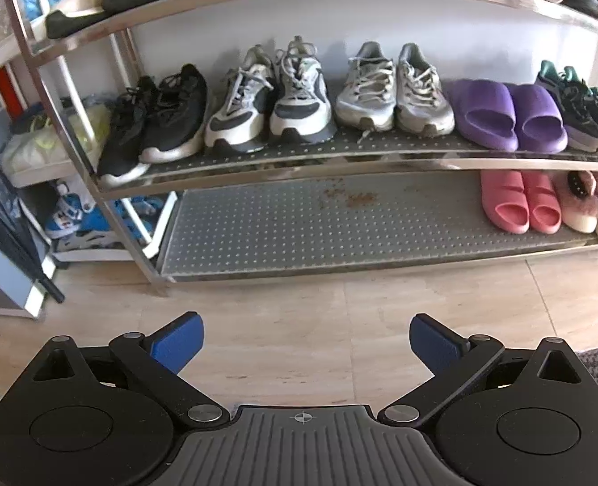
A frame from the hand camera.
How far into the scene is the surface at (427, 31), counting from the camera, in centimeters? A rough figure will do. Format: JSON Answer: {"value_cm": 55}
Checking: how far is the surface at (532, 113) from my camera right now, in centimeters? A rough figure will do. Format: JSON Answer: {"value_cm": 41}
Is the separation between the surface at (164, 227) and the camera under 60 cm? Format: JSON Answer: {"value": false}
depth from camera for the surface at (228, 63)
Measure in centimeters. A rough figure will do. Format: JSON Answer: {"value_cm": 61}
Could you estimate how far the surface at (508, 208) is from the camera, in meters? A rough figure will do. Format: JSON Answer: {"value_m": 0.67}
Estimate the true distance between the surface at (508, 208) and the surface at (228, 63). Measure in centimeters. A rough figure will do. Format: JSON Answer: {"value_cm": 70}
